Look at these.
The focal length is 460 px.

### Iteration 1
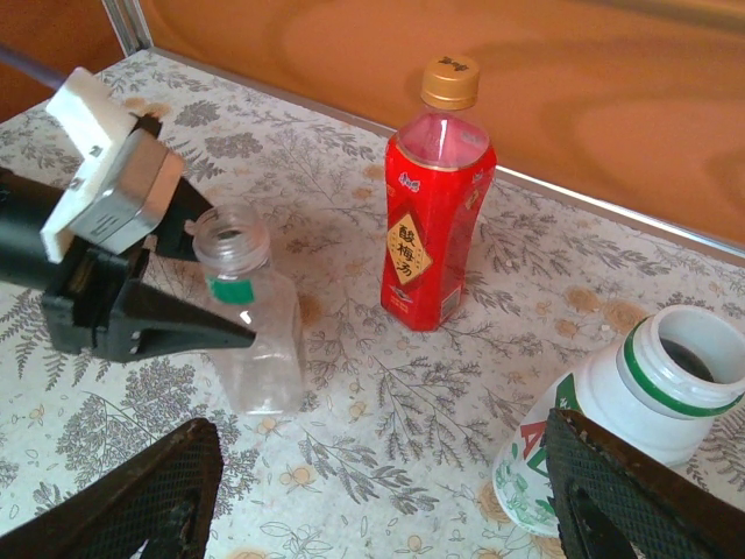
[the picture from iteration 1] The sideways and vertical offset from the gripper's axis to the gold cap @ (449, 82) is 3.6 cm right and 6.0 cm up.

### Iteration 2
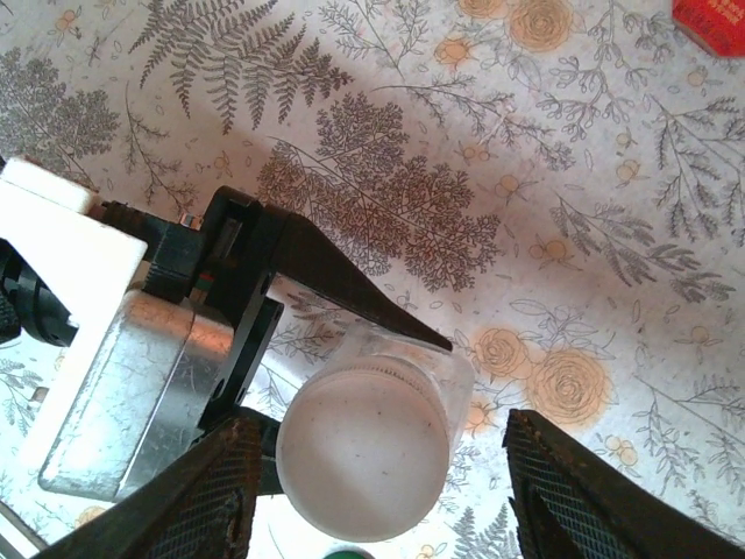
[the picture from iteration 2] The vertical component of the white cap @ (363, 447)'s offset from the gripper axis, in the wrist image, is 0.6 cm down.

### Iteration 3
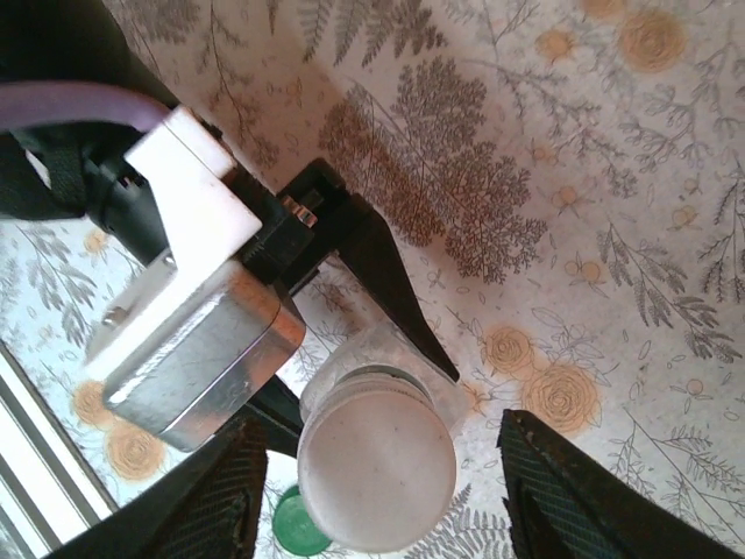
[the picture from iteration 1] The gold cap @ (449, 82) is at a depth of 23.3 cm.
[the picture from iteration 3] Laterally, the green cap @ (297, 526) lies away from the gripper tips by 4.9 cm left.
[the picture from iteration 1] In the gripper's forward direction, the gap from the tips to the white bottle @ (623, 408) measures 6.6 cm.
